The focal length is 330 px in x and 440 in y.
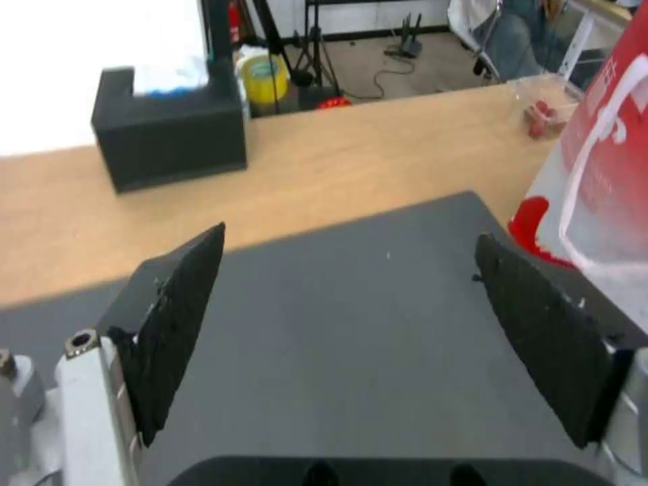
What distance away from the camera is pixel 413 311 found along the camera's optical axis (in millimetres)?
461

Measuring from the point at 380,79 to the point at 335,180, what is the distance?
87.04 inches

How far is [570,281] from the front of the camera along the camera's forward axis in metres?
0.09

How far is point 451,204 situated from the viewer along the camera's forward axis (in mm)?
591

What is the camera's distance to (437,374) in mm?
408

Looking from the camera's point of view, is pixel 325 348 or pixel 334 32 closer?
pixel 325 348

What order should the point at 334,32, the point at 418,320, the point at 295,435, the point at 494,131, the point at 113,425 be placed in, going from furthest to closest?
the point at 334,32
the point at 494,131
the point at 418,320
the point at 295,435
the point at 113,425

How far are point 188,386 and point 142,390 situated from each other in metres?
0.37

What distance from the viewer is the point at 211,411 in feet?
1.28

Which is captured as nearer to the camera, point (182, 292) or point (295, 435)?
point (182, 292)

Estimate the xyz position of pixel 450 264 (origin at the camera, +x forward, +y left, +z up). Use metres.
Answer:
(0.509, -0.199, -0.021)

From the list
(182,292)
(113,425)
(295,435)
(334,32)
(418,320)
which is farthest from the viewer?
(334,32)

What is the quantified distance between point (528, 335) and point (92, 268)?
509 mm

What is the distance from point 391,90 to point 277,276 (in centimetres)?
229.6

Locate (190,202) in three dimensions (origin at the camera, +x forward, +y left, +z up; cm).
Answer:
(52.7, 21.2, 5.3)

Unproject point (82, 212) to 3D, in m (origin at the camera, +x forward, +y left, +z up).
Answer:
(0.499, 0.366, 0.040)

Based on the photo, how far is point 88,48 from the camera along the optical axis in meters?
0.47

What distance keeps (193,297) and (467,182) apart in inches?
24.58

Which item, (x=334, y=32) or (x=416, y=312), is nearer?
(x=416, y=312)

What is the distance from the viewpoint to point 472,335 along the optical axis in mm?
438

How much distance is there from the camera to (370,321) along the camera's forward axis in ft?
1.49

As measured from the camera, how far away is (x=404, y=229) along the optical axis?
0.56 m

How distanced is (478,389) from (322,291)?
0.729ft
